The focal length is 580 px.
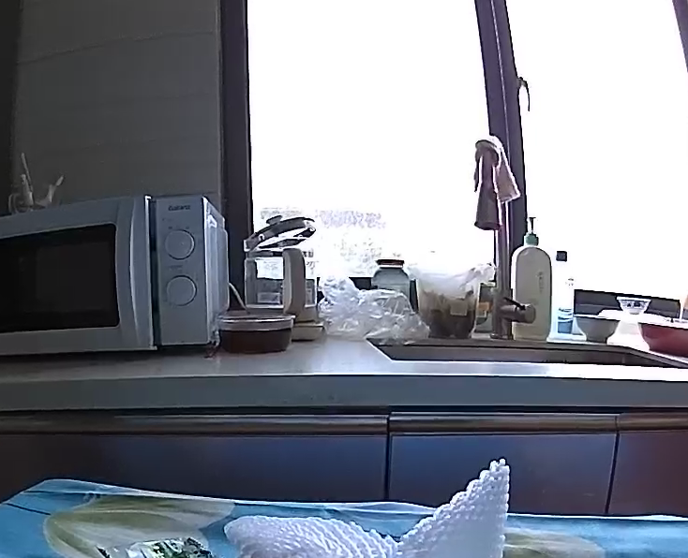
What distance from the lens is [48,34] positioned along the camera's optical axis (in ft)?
4.035

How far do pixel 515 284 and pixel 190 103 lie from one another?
83.0 centimetres

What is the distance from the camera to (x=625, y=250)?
1.497 meters

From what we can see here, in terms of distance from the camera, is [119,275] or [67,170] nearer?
[119,275]

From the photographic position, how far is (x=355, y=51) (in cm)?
143.5

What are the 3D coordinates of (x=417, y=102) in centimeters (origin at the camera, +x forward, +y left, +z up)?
(144.4, -19.7, 46.5)

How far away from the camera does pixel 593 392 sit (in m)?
0.739

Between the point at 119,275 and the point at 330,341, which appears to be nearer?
the point at 119,275

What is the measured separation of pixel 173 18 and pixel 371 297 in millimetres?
828

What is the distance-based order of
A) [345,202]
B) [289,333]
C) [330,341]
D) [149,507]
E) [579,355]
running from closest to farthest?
[149,507]
[289,333]
[330,341]
[579,355]
[345,202]

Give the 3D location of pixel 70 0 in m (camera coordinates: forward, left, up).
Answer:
(1.238, 0.637, 0.763)

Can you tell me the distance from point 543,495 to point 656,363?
1.750 ft

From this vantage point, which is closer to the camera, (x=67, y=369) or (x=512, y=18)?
(x=67, y=369)

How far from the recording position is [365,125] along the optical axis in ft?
4.697

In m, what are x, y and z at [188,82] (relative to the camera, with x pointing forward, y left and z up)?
(1.276, 0.340, 0.479)

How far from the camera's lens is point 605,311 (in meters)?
1.384

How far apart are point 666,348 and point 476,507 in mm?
1073

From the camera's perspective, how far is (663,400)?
29.55 inches

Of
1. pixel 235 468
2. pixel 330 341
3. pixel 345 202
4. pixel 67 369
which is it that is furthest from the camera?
pixel 345 202

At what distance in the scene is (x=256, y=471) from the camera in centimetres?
69.3

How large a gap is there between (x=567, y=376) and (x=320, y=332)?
53.6 cm

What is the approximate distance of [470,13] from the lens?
1.458m

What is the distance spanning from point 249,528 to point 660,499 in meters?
0.718
